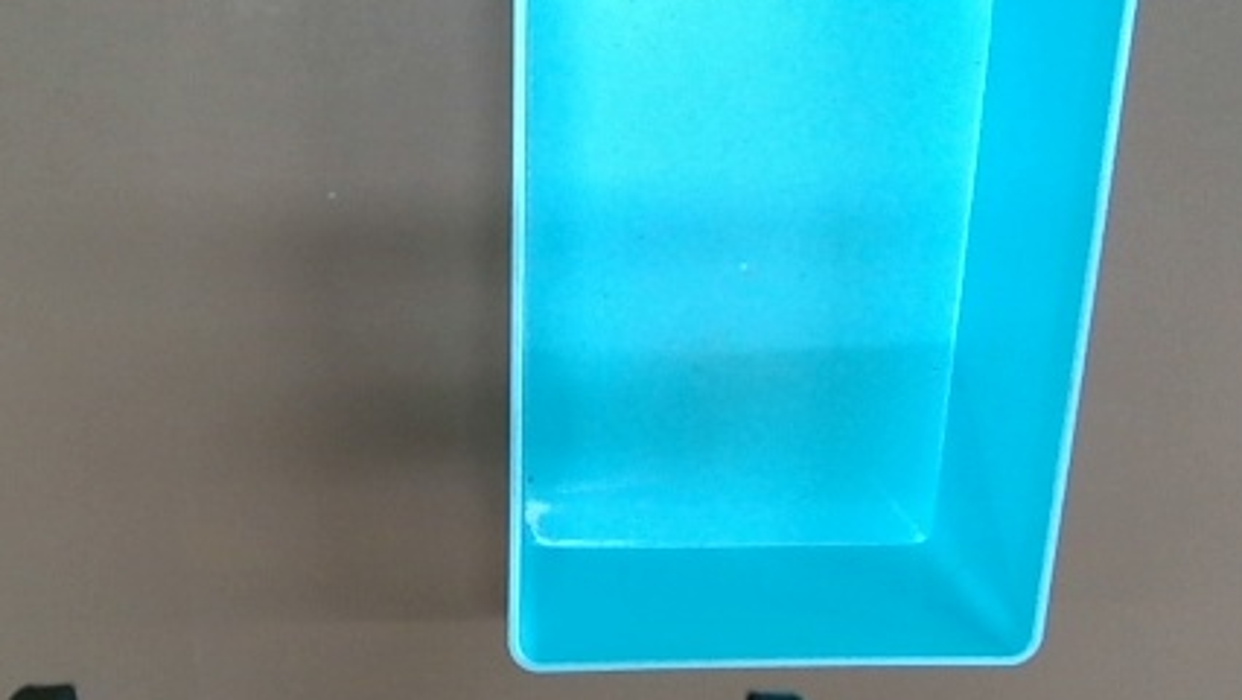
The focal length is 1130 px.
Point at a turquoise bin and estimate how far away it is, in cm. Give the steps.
Pixel: (817, 144)
Opposite edges: (515, 292), (1092, 296)
Size in pixels = √((1092 - 515)² + (296 - 292)²) = 577 px
Actual size ≈ 25.6 cm
Depth = focal length · actual size / size in pixels = 1130 · 25.6 / 577 = 50.1 cm
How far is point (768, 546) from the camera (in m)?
0.598
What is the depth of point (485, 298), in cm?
55.9
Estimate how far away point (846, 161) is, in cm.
54.7
